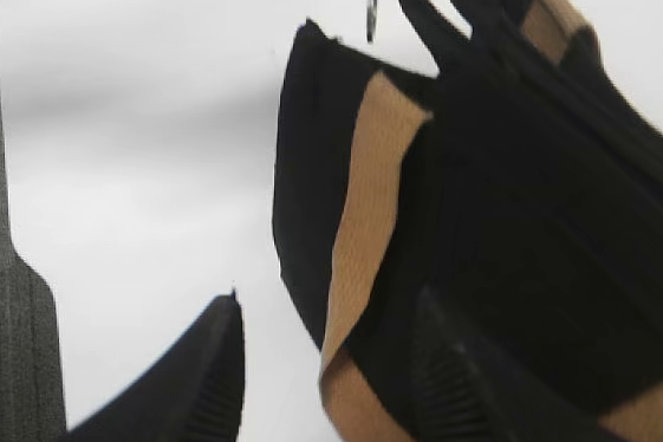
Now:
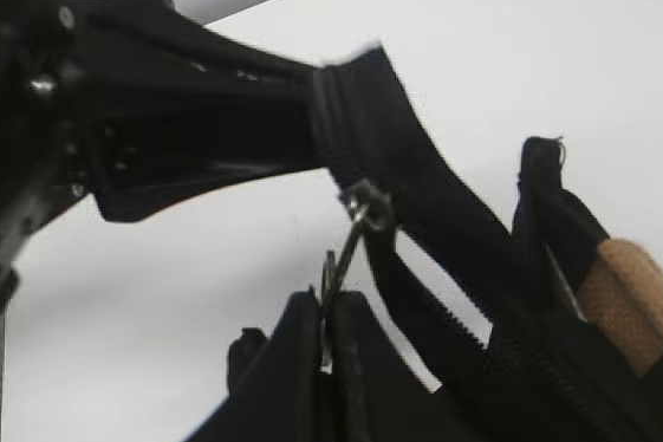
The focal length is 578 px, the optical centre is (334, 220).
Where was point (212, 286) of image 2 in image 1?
[213, 103]
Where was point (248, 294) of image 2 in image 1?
[245, 111]
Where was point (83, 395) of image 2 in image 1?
[101, 177]
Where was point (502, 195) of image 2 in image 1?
hidden
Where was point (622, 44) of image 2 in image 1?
out of view
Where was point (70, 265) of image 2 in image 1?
[79, 77]
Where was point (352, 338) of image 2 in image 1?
on the gripper
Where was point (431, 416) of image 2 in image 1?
on the gripper
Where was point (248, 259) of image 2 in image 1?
[245, 84]
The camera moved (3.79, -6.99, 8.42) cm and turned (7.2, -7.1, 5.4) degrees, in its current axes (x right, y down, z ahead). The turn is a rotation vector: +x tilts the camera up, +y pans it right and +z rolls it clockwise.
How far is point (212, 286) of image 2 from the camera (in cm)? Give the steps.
Match in image 1: (213, 103)
Lens distortion: small
Without the rotation = (213, 103) rotated by (-7.2, 7.1, -5.4) degrees = (281, 187)
Disparity in y = 187 - 286 = -99 px
Pixels from centre = 187 - 220 = -33 px
Depth = (focal length · move down - pixels from centre · move ahead) / disparity = (578 · (-6.99) - (-33) · 8.42) / (-99) = (-4040.22 - (-277.86)) / (-99) = -3762.36 / (-99) = 38.0 cm
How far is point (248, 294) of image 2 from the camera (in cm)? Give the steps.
Match in image 1: (245, 111)
Lens distortion: small
Without the rotation = (245, 111) rotated by (-7.2, 7.1, -5.4) degrees = (312, 191)
Disparity in y = 191 - 294 = -103 px
Pixels from centre = 191 - 220 = -29 px
Depth = (focal length · move down - pixels from centre · move ahead) / disparity = (578 · (-6.99) - (-29) · 8.42) / (-103) = (-4040.22 - (-244.18)) / (-103) = -3796.04 / (-103) = 36.9 cm
